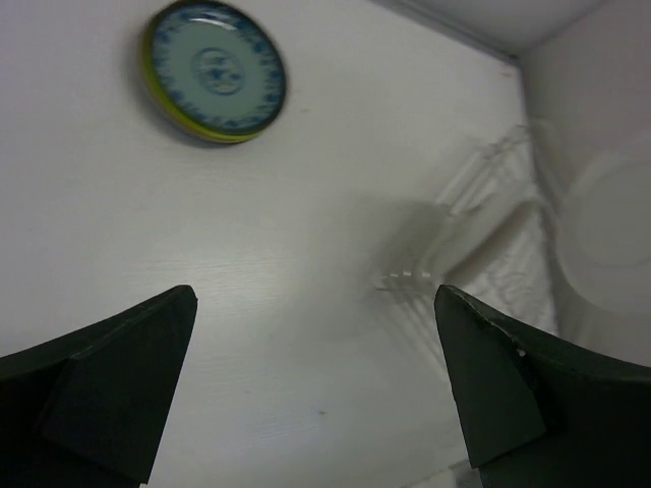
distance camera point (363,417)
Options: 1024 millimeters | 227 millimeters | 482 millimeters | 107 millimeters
482 millimeters
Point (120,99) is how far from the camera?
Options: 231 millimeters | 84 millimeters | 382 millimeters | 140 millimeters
382 millimeters
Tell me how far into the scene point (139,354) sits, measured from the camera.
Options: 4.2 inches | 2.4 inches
4.2 inches
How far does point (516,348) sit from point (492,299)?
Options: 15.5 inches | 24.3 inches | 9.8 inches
24.3 inches
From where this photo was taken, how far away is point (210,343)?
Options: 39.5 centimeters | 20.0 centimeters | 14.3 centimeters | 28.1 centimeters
39.5 centimeters
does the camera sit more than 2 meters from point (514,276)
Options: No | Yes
No
